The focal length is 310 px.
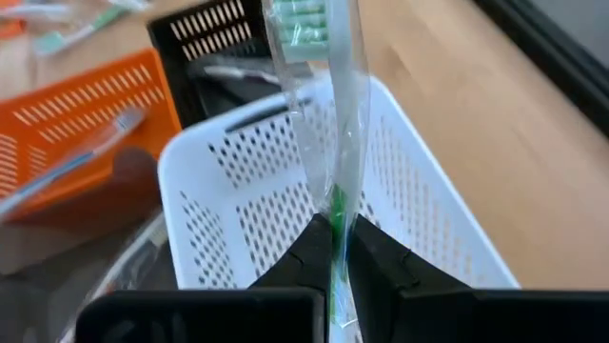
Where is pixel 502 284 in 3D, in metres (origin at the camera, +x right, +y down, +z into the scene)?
(0.092, 0.052, 0.142)

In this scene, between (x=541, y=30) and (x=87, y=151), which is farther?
(x=541, y=30)

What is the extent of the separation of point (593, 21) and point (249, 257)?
0.41 metres

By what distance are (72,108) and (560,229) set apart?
1.357 feet

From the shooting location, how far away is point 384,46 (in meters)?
0.32

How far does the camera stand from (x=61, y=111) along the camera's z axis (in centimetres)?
27.5

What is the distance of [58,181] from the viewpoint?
227mm

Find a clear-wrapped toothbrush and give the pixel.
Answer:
(327, 113)

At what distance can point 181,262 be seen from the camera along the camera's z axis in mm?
154

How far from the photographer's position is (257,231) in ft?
0.78

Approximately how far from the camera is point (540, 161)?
0.808 feet

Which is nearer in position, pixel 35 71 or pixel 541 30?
pixel 541 30

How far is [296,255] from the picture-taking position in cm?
7.2

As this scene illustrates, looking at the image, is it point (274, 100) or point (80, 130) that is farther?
point (80, 130)

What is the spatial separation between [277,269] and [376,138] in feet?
0.57

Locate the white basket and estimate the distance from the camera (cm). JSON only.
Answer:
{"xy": [400, 219], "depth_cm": 23.2}

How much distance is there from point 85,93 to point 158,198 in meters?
0.12

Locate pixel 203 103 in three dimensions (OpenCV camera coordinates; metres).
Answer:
(-0.102, -0.069, 0.305)

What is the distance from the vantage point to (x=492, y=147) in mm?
256
